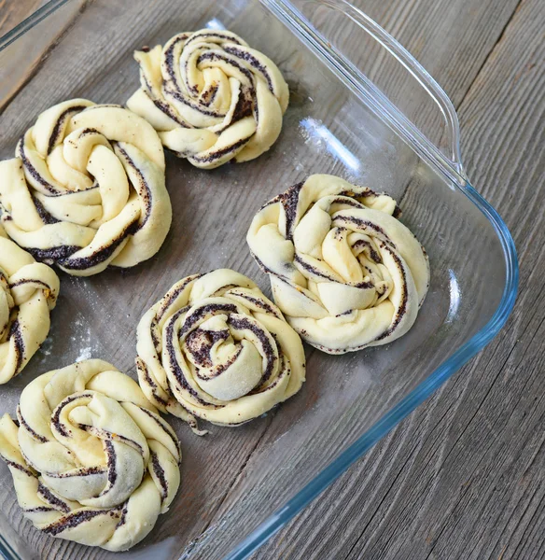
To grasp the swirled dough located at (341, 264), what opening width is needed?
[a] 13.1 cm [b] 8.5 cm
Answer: b
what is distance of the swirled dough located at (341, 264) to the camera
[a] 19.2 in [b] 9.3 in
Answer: a
